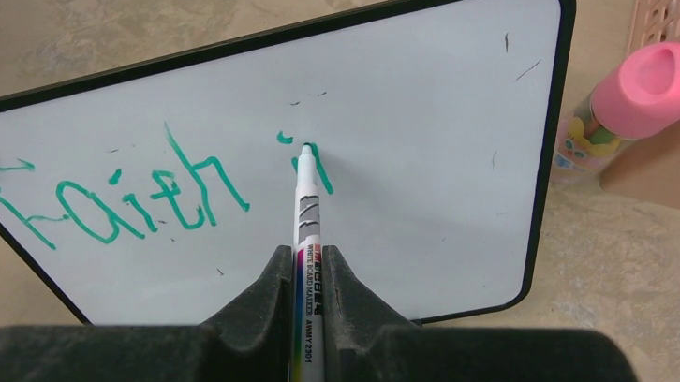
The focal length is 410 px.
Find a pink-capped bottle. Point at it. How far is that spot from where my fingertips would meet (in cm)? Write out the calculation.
Where the fingertips would meet: pixel (308, 254), depth ≈ 15.0 cm
Pink-capped bottle: pixel (648, 94), depth ≈ 20.5 cm
Forward = object depth - fingertip depth = 20.5 - 15.0 = 5.5 cm
Right of the fingertips ≈ 17.3 cm
Down from the fingertips ≈ -7.6 cm
Distance = √(forward² + right² + down²) = √(5.5² + 17.3² + (-7.6)²) = 19.7 cm
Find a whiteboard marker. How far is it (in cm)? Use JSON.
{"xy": [306, 370], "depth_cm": 9.7}
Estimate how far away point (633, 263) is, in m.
0.30
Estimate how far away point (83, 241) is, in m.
0.23
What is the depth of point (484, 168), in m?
0.21
